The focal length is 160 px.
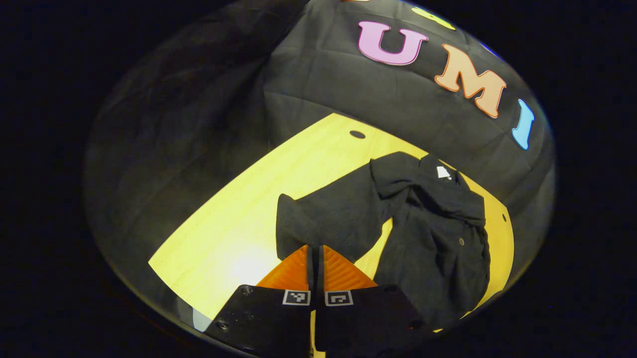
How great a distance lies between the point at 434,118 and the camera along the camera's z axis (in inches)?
18.28

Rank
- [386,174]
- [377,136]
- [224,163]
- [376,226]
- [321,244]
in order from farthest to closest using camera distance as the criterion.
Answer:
1. [224,163]
2. [377,136]
3. [386,174]
4. [376,226]
5. [321,244]

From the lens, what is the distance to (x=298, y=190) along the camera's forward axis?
0.842 ft

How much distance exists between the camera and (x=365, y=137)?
450mm

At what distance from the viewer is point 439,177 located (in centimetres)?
33.5

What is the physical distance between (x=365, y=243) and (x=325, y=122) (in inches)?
16.98

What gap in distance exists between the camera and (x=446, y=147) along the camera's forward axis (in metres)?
0.505

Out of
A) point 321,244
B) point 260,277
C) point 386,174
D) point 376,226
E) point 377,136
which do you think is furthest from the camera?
point 377,136

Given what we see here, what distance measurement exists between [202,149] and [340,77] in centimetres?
63.9

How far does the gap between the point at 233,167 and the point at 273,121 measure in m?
0.375

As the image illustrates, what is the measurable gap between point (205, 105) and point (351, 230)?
575 mm

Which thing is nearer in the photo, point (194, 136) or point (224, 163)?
point (194, 136)

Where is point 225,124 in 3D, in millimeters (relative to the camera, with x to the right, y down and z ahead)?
(-363, -251, 498)

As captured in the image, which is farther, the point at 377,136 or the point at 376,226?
the point at 377,136

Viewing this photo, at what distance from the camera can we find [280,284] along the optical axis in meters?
0.077

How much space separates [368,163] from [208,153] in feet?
1.775

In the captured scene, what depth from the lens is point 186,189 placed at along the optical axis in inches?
16.39

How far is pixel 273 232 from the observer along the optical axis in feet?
0.638

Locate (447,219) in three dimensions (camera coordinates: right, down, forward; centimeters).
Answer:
(26.5, 9.0, 23.5)

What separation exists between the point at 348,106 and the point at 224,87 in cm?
51.4

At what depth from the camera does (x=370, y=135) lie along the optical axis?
0.470 meters

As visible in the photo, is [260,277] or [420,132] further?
[420,132]

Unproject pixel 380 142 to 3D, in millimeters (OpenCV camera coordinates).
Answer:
(194, -134, 450)
